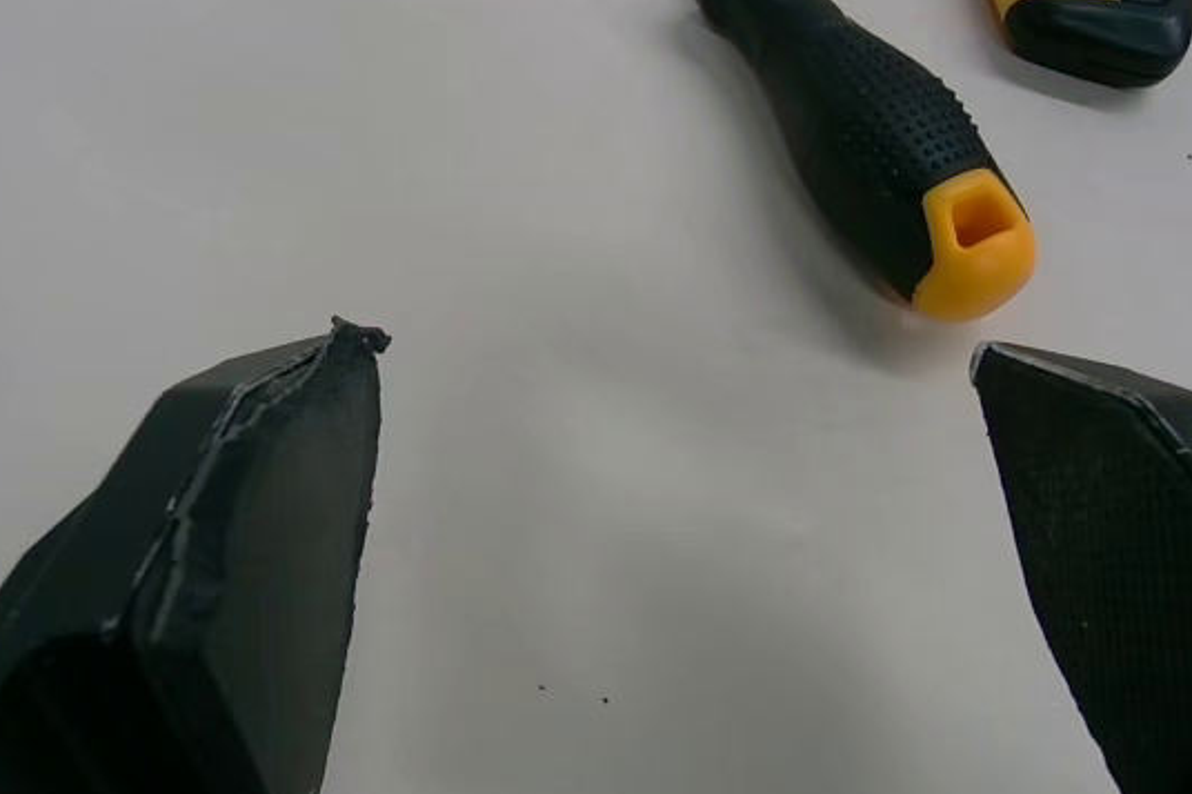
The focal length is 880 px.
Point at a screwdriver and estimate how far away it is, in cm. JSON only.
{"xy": [899, 172], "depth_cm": 14.5}
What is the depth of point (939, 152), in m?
0.143
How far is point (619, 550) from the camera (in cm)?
13.0
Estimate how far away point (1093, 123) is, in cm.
16.4
